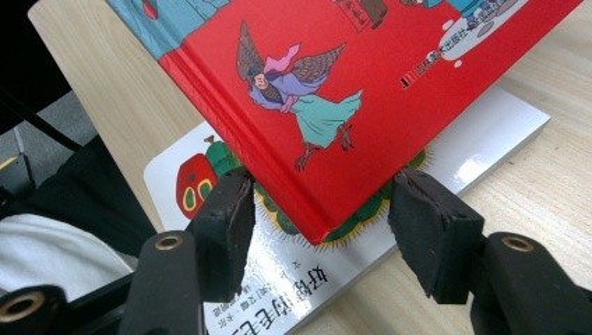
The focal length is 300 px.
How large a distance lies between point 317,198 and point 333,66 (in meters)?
0.037

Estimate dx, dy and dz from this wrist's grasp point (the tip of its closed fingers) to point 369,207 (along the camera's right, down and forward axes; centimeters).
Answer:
(2.4, 1.2, 2.5)

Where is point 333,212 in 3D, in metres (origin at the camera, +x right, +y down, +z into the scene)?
(0.010, 0.013, 0.084)

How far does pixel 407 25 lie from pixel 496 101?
3.52 inches

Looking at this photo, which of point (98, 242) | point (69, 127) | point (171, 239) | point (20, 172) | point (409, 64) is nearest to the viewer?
point (171, 239)

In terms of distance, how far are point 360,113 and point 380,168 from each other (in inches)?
0.65

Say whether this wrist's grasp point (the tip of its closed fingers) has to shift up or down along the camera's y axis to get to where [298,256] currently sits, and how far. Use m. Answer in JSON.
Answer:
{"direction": "down", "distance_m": 0.033}

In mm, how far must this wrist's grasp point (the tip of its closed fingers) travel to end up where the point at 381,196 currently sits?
40

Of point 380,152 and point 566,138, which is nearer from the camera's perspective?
point 380,152

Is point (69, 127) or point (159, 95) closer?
point (159, 95)

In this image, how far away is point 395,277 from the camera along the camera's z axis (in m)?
0.133

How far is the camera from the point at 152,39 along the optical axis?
8.1 cm

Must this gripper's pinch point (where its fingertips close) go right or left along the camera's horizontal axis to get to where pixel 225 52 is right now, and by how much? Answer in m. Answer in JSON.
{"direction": "left", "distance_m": 0.028}

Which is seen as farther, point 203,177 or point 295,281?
point 203,177

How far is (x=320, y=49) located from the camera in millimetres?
84

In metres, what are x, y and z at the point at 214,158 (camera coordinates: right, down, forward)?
(-0.046, -0.005, 0.173)

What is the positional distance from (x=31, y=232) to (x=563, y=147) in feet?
1.133

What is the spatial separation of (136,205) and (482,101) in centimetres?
26.0

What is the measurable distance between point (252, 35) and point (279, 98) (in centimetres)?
1.9

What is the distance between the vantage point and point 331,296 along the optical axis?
0.411ft

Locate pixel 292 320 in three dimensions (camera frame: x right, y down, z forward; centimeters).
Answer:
(-0.1, 6.3, 12.4)

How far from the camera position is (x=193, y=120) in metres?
0.212

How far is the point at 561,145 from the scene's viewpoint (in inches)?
5.69

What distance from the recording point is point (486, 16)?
0.089 metres

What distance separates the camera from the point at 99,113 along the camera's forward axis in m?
0.241

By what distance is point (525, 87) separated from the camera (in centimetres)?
16.4

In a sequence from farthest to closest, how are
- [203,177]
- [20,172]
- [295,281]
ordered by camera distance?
[20,172], [203,177], [295,281]
